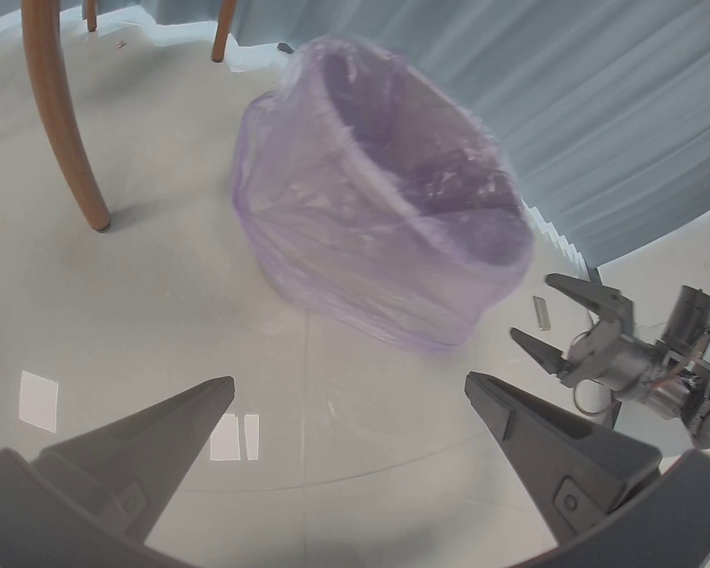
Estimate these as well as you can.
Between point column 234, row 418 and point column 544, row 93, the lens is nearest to point column 234, row 418.
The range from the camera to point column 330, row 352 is 0.33 meters.
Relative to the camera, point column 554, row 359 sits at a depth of 0.23 meters.
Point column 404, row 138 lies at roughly 0.22 meters from the camera.
